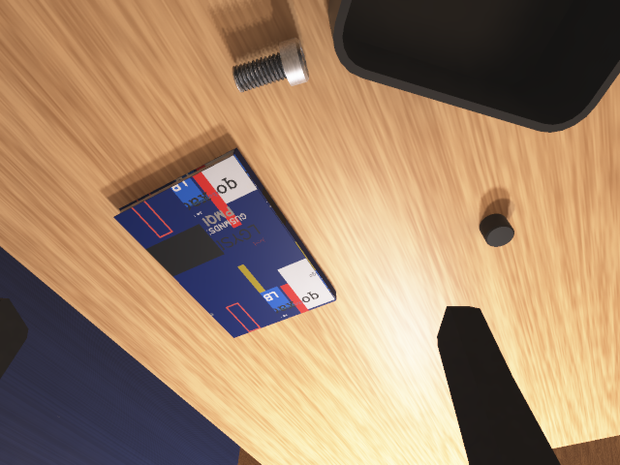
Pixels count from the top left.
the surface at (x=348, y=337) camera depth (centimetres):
51.2
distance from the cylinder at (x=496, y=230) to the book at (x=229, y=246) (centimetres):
25.5
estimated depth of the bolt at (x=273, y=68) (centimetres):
29.6
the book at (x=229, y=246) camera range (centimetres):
40.6
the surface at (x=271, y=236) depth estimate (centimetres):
39.9
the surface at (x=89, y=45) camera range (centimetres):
30.9
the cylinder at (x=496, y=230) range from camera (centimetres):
38.7
